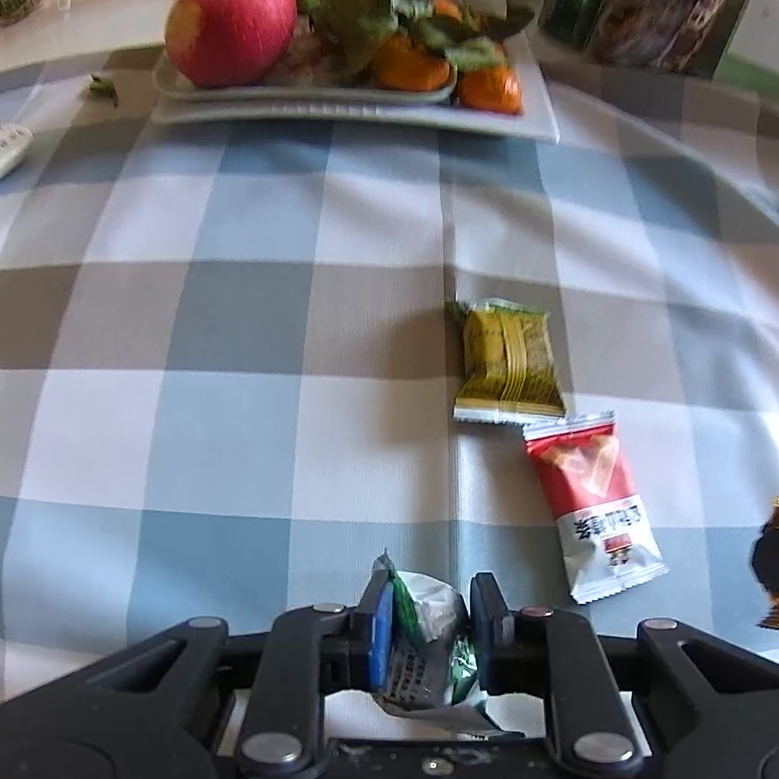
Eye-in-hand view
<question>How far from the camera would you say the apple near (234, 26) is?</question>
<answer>22.1cm.</answer>
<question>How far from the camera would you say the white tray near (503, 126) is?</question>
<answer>30.4cm.</answer>
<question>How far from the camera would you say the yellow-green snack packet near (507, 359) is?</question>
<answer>23.7cm.</answer>
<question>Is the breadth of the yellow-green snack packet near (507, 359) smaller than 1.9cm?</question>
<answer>No.</answer>
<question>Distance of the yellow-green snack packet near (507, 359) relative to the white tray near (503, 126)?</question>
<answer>17.2cm.</answer>
